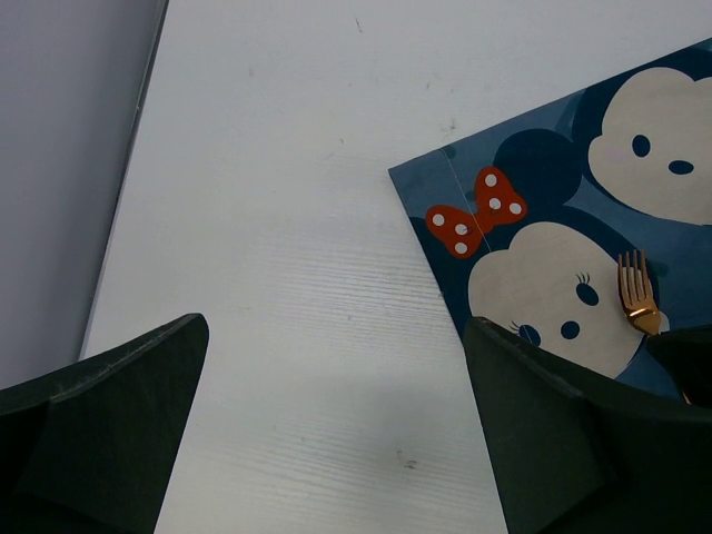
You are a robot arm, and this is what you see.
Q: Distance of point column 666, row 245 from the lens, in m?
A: Roughly 0.328 m from the viewpoint.
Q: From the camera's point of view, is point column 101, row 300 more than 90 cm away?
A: No.
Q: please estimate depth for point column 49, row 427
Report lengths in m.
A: About 0.073 m from the camera.
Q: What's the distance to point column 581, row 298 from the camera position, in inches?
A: That's 12.9 in.
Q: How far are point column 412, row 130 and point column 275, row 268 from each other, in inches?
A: It comes to 6.5 in.
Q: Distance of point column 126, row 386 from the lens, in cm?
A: It's about 9.7 cm away.
